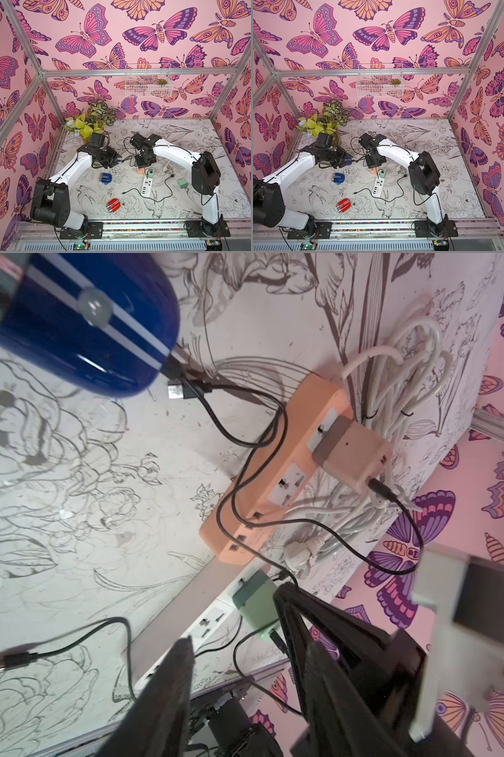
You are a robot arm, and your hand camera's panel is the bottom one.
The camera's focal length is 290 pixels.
In the pointing direction, the distance still to close between the jaws and the blue shaver @ 83,312 is 4.9 cm.
To point right at the blue shaver @ 83,312, I need to shift 5.6 cm left and 9.4 cm up.
